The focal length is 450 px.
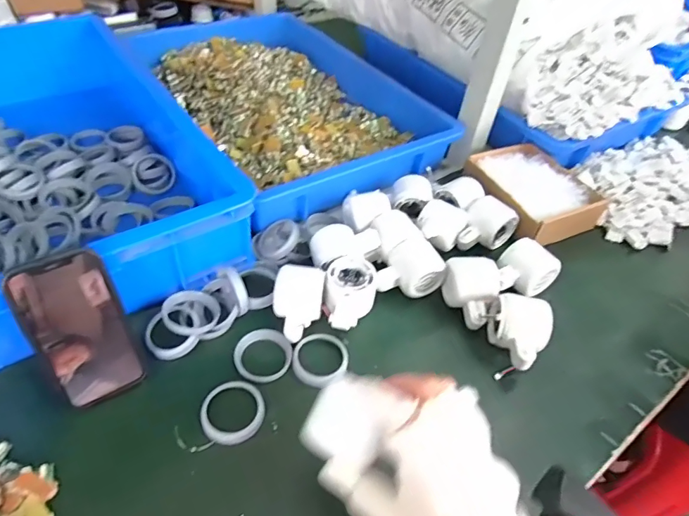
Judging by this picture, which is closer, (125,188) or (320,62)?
(125,188)

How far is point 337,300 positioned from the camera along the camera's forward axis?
0.490 m

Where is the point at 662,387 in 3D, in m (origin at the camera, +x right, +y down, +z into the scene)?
(0.342, 0.140, 0.490)

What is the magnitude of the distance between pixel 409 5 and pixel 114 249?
2.386 ft

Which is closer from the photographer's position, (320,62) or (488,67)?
(488,67)

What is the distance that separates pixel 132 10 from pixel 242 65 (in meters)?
0.562

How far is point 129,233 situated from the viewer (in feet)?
1.361

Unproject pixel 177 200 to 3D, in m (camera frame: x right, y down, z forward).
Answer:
(-0.240, -0.083, 0.631)

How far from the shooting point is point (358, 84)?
87.5 cm

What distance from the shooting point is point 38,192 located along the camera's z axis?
57.8 centimetres

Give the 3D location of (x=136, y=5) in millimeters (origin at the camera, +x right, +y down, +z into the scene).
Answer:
(-536, -652, 1134)

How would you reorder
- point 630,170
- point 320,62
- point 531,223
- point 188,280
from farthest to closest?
point 320,62 > point 630,170 > point 531,223 > point 188,280

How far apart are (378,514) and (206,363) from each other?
0.808ft

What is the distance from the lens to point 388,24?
0.921m

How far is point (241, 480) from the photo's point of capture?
1.286ft

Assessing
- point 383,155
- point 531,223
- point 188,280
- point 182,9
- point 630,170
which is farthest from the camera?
point 182,9

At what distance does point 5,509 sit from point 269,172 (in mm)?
467

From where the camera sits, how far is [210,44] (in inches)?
34.83

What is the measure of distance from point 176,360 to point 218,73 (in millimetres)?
559

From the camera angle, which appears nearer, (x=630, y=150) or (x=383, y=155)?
(x=383, y=155)

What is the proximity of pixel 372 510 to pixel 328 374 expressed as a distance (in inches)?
7.06

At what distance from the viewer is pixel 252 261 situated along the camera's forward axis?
55.7cm

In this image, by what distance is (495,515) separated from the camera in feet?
0.945
